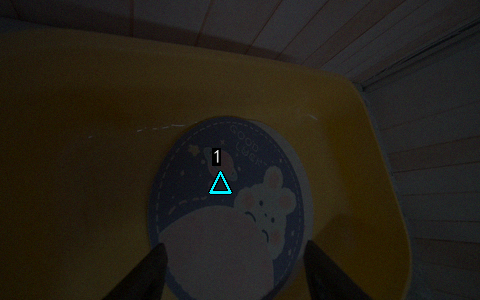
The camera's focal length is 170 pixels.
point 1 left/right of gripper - left
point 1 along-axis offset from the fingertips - 70 mm
